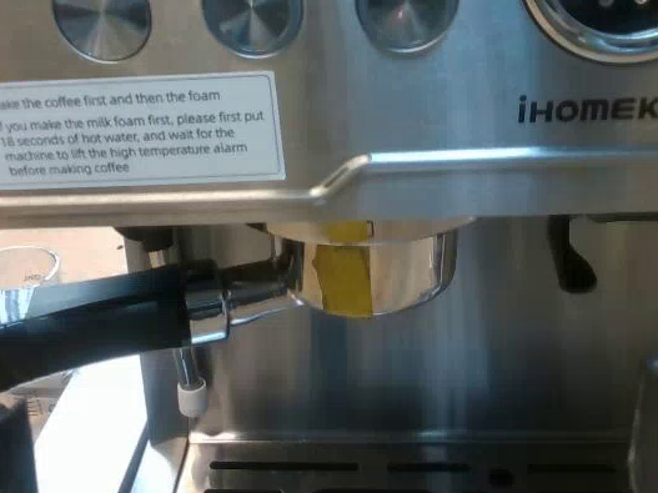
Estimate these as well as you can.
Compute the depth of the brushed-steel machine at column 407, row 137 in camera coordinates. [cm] 16.6 centimeters
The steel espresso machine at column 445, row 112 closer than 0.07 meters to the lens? No
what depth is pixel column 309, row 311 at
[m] 0.318 meters
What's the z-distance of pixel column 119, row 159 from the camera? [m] 0.170 meters
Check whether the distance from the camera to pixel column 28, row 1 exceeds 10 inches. No
